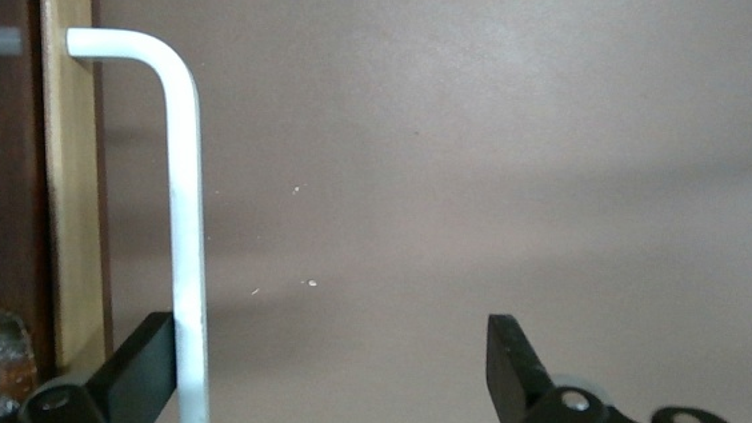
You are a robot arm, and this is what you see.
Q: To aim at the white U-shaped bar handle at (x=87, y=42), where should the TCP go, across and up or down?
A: 6.4 cm left, then 9.4 cm up.
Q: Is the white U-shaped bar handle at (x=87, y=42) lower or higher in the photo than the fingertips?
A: Higher.
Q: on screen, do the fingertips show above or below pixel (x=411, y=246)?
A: Below.
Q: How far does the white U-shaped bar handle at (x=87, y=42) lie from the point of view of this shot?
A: 13.6 cm.
